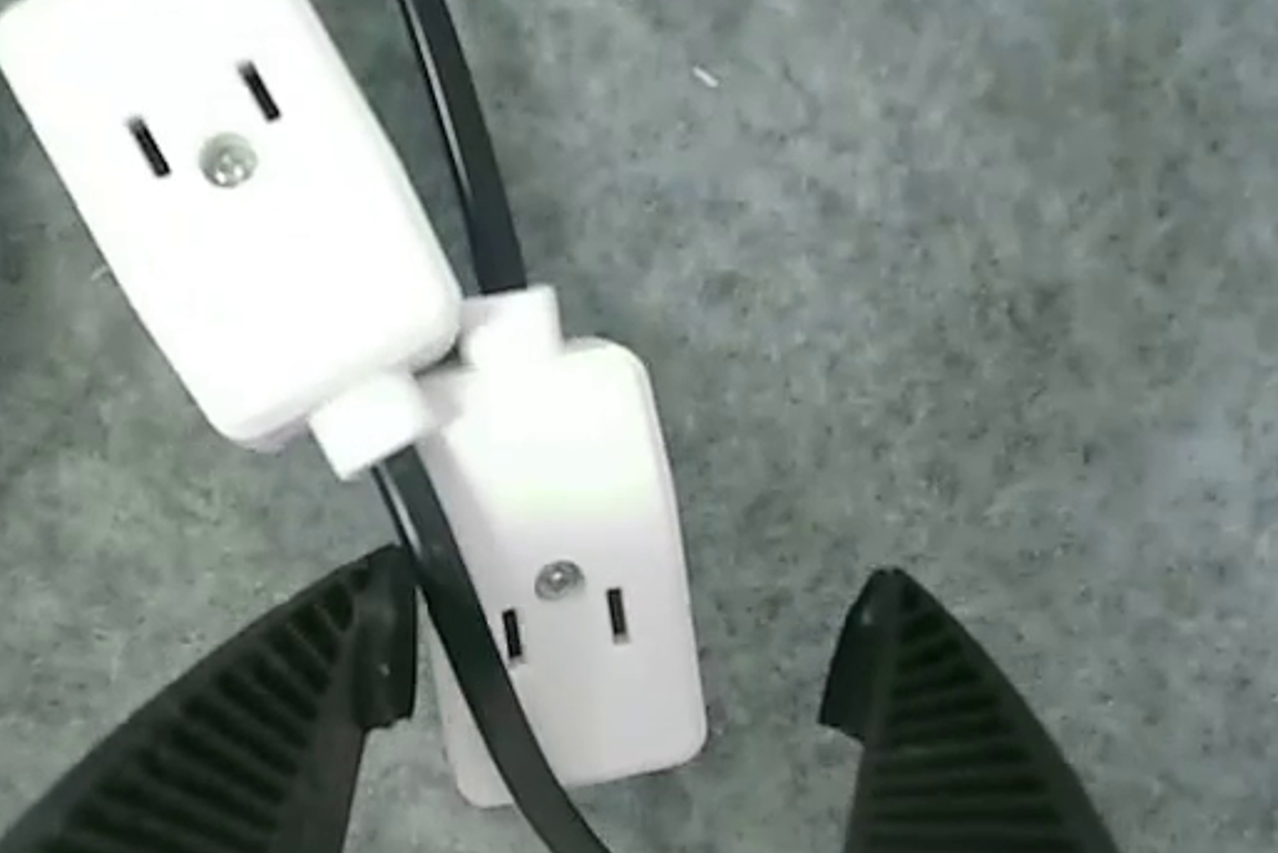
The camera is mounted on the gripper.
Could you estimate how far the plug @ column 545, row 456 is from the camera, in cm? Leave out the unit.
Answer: 12.7
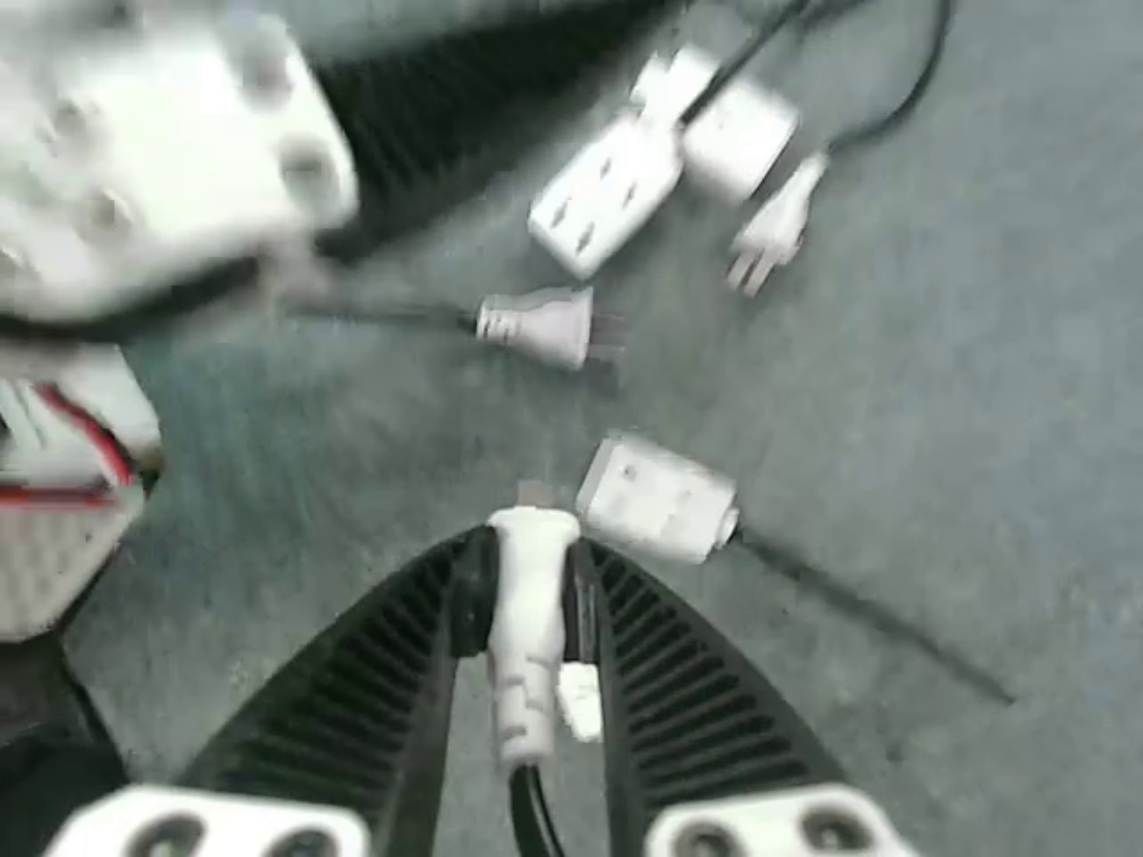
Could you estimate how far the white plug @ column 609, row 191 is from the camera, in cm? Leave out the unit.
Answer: 28.9
